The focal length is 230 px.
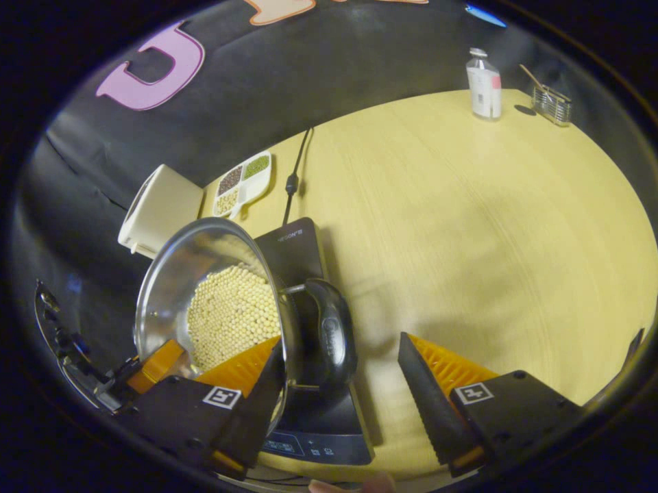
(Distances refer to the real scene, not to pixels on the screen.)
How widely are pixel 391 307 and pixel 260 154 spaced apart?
429 millimetres

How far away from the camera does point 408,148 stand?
12.26 inches

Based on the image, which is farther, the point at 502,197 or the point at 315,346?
the point at 502,197

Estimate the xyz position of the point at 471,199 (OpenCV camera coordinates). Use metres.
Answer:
(0.183, -0.071, 0.236)

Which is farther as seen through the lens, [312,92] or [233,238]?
[312,92]

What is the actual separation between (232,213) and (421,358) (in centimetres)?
38.2

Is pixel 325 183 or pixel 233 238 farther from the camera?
pixel 325 183

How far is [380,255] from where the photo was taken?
258 millimetres

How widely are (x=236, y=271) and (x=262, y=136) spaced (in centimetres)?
35.6

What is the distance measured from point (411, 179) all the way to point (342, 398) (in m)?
0.317

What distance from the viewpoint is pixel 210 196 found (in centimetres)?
46.3

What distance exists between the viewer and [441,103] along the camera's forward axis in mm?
337

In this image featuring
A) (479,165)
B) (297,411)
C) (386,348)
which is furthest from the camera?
(479,165)

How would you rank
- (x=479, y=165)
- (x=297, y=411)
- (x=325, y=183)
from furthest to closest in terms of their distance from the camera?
(x=325, y=183), (x=479, y=165), (x=297, y=411)

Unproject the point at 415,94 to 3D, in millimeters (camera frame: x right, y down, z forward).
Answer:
(196, -412, 373)

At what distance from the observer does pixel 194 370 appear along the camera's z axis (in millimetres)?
212

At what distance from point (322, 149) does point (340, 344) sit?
0.391 metres

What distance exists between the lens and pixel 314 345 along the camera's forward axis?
0.181 metres

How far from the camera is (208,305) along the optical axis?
250 millimetres

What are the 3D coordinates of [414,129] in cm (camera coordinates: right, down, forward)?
(15.1, -24.6, 32.7)

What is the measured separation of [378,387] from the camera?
190 mm

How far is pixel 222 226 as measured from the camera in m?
0.196

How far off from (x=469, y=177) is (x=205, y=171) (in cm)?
54.5
